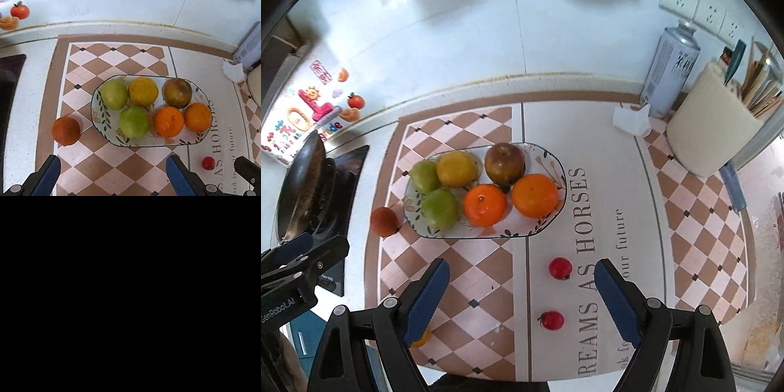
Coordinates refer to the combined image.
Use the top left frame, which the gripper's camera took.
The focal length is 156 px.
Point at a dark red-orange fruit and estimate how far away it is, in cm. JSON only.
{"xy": [66, 130], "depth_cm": 27.2}
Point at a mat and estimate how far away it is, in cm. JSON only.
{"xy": [85, 164], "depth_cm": 30.1}
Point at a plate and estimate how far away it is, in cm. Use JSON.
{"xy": [97, 116], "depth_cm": 31.5}
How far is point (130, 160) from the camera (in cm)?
30.9
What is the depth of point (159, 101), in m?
0.348
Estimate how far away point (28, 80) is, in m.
0.362
